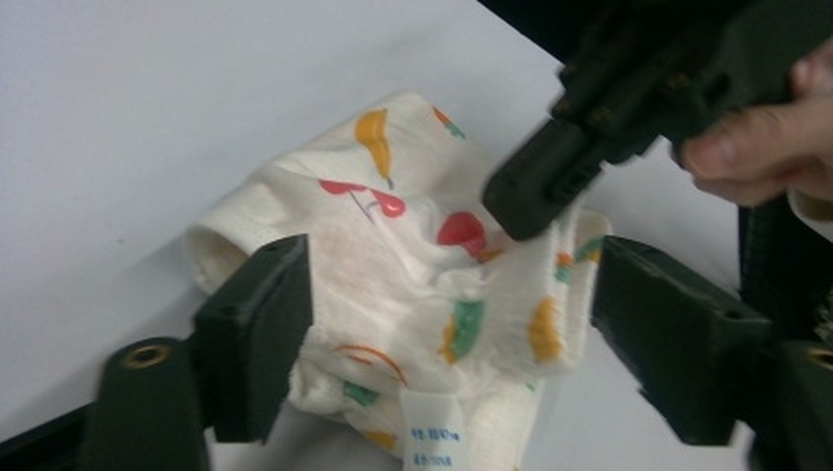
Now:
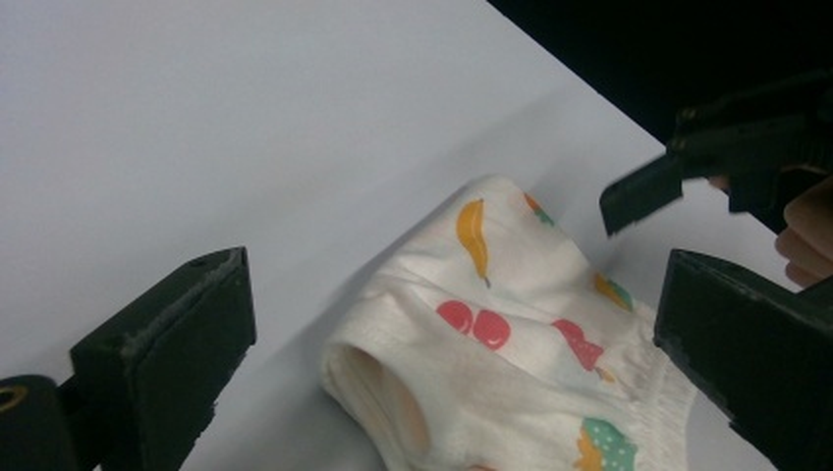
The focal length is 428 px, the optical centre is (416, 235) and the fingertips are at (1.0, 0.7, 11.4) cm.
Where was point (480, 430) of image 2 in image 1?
[345, 307]
